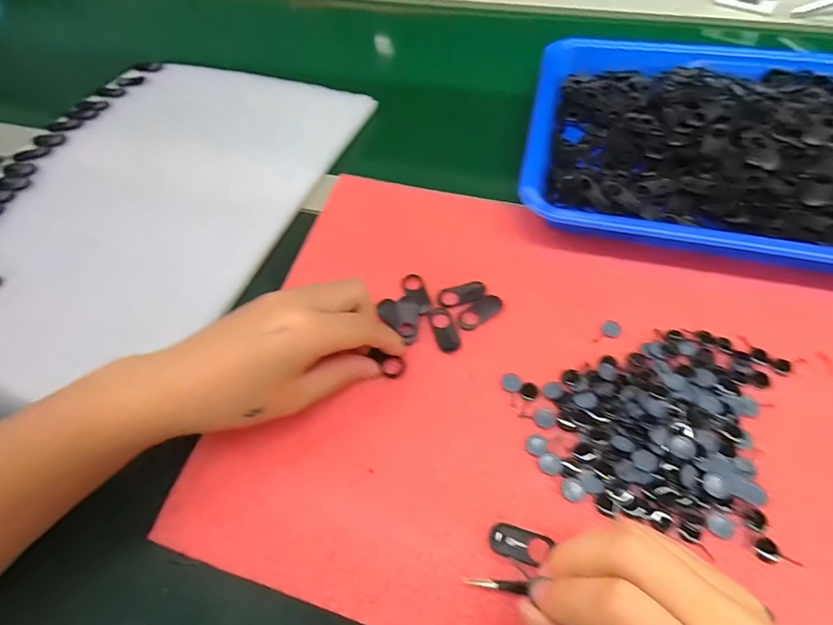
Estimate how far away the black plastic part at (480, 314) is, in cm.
27.1
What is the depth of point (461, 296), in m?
0.28
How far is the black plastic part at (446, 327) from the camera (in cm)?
26.8
